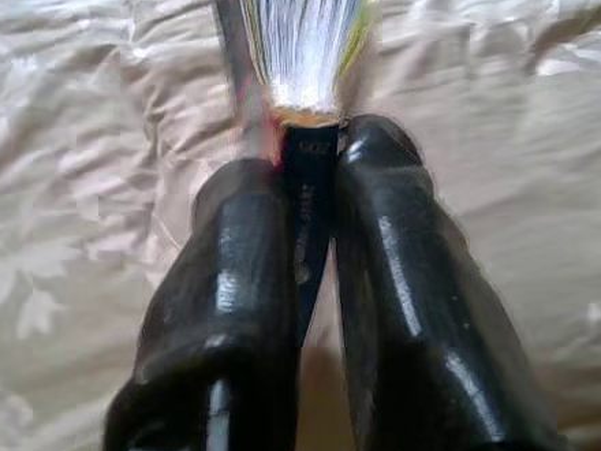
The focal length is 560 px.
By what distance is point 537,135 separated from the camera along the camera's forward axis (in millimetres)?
403

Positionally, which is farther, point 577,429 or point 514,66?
point 514,66

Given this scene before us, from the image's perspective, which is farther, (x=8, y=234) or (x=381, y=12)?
(x=381, y=12)

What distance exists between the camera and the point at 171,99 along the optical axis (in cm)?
42.2

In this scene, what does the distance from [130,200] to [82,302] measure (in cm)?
7.8

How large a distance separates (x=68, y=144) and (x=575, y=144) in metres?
0.37

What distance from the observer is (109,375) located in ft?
1.09

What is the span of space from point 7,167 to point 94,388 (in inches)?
6.99

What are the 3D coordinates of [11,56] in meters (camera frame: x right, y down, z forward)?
(-0.233, -0.136, 0.438)

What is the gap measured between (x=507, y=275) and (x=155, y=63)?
0.31 meters

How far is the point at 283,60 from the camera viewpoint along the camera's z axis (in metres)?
0.10

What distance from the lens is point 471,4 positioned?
0.46 metres

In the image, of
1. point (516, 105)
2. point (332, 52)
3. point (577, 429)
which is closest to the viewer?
point (332, 52)

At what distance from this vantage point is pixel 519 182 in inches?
15.23

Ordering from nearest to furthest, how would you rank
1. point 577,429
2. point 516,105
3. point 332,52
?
point 332,52, point 577,429, point 516,105

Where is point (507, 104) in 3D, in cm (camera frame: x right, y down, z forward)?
(15.6, -9.1, 41.6)

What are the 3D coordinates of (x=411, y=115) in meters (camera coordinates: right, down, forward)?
(0.083, -0.082, 0.412)

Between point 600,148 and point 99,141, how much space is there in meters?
0.37

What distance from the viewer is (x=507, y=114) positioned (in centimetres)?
41.3

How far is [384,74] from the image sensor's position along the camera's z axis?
16.90 inches

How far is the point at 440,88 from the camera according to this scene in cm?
42.3

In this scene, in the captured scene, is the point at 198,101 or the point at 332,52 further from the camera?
the point at 198,101

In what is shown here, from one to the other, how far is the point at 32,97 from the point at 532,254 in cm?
38.3
